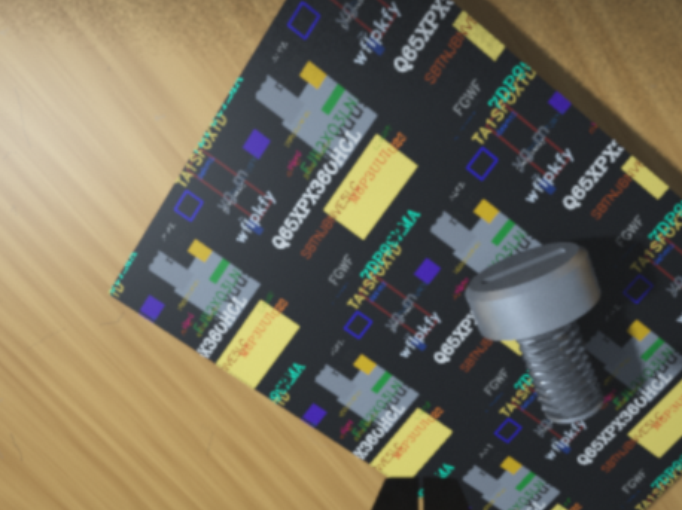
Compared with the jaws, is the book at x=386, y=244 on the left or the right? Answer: Left.
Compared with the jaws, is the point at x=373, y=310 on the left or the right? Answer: Left.
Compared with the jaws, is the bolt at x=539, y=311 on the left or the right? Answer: Right.
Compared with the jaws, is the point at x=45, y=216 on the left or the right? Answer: Left.
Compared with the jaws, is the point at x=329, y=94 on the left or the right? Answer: Left.
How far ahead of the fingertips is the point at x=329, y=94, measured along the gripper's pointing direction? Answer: About 3.5 in.
